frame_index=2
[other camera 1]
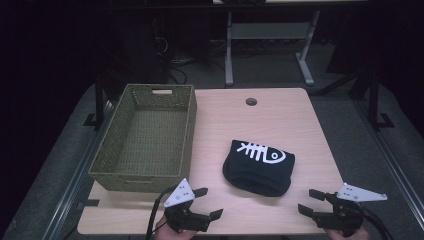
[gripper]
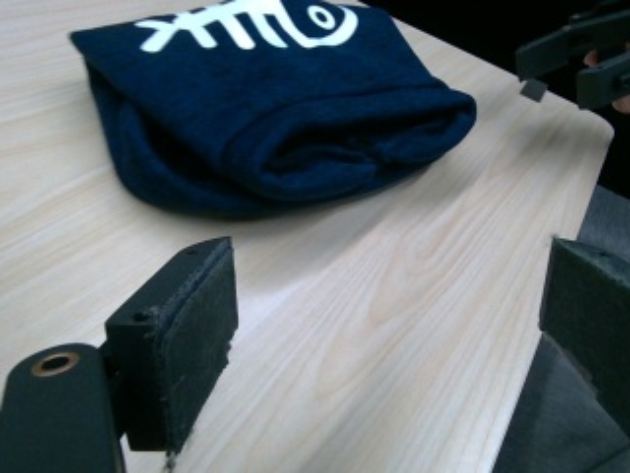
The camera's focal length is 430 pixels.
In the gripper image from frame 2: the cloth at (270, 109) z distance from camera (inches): 8.5
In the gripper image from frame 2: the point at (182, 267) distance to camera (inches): 3.2
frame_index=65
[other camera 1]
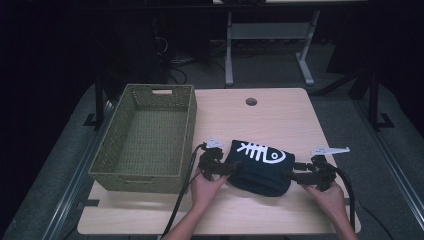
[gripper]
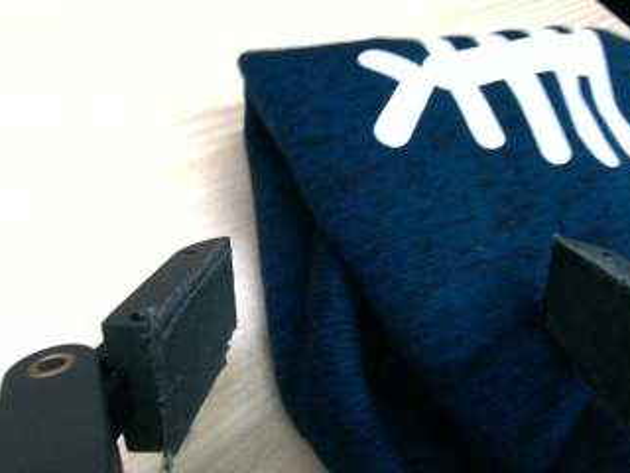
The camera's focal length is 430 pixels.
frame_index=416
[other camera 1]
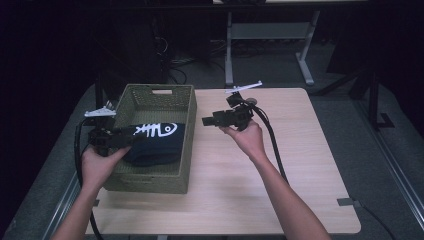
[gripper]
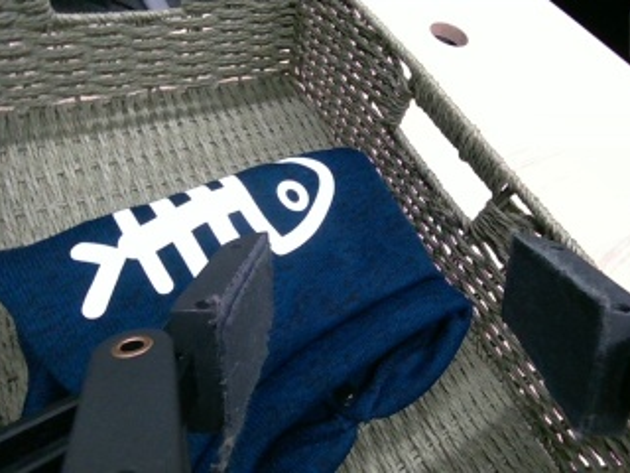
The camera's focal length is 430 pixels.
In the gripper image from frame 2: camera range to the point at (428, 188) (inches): 10.7
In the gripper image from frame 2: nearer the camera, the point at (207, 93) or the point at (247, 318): point at (247, 318)
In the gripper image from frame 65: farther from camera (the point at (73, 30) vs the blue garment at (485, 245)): point at (73, 30)
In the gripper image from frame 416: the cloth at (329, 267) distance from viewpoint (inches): 9.2
